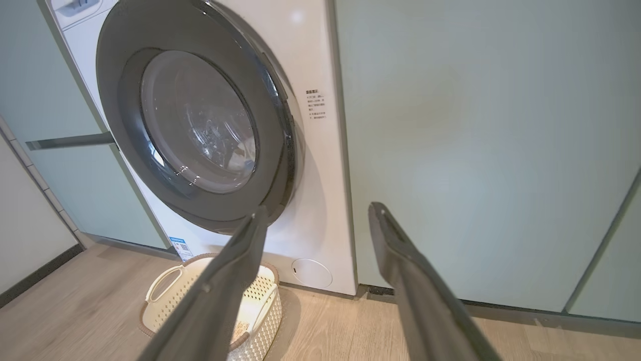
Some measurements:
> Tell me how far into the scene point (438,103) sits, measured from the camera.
About 34.3cm from the camera.
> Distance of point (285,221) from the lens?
55.5cm.
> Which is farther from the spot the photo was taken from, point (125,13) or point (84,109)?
Point (84,109) is farther.
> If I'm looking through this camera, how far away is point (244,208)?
The camera is 53.0cm from point (244,208).
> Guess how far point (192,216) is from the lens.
I'd say 60.1cm.
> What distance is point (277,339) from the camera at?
Roughly 57.0cm.
